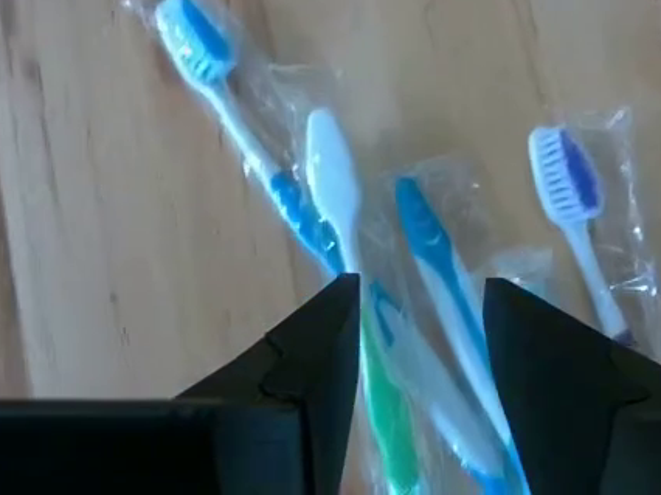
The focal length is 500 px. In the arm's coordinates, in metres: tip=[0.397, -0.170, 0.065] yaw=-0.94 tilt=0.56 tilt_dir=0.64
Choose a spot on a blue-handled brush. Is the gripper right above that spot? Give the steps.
Blue-handled brush: pixel (439, 297)
Where the gripper would land: (412, 313)
Offset right in the picture ≈ 0.008 m
Offset up in the picture ≈ 0.005 m
Picture right, in the arm's axes = (cos(yaw), sin(yaw)) = (cos(-0.94), sin(-0.94)) = (0.590, -0.808)
Picture up, in the arm's axes = (-sin(yaw), cos(yaw)) = (0.808, 0.590)
Move = offset right × picture right + offset up × picture up = 0.008 × (0.590, -0.808) + 0.005 × (0.808, 0.590) = (0.009, -0.004) m
New position = tip + move = (0.397, -0.170) + (0.009, -0.004) = (0.406, -0.174) m
Length of the move = √(0.009² + (-0.004)²) = 0.010 m
Lined up (within 0.02 m)? 0.010 < 0.02, so yes
